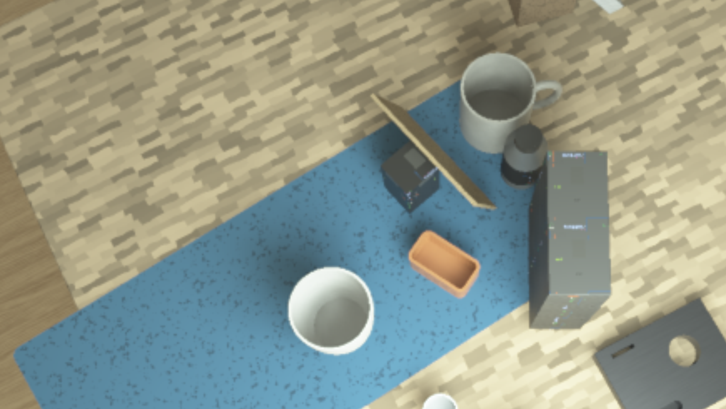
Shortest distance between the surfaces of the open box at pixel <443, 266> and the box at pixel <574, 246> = 5.9 cm
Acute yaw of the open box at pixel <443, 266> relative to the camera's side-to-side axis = 35°
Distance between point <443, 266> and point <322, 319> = 15.3 cm
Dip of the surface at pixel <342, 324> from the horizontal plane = 0°
